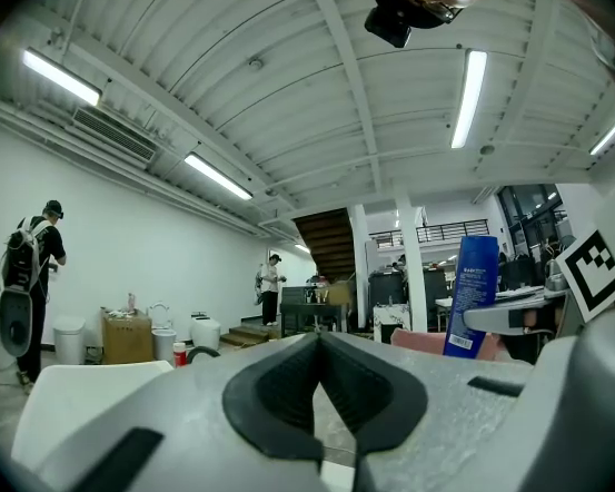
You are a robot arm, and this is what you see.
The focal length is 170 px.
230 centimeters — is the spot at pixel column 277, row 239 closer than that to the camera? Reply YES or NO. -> NO.
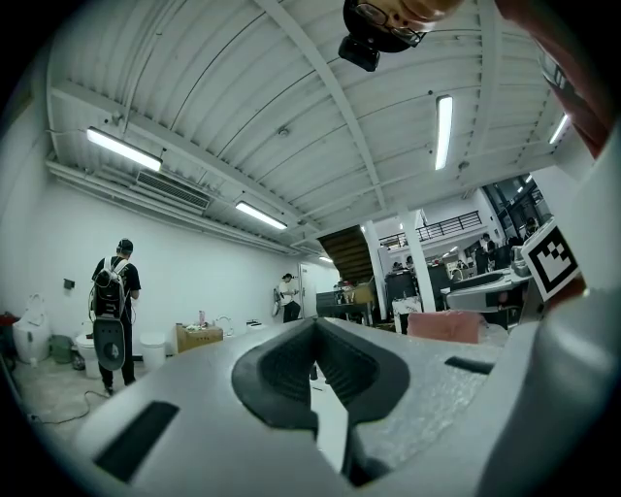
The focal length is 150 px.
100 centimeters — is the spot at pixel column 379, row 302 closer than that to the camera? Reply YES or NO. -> NO.
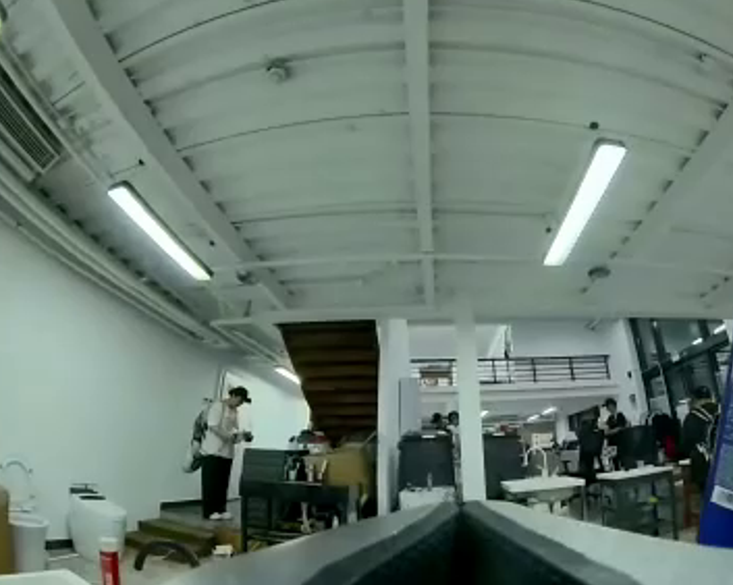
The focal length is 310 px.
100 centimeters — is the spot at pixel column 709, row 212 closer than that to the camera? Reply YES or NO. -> NO.
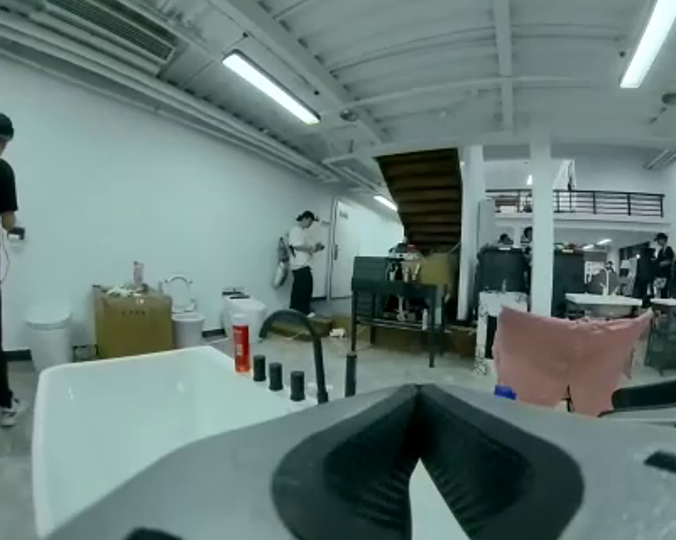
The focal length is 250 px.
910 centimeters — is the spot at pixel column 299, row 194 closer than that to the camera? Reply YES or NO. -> YES.
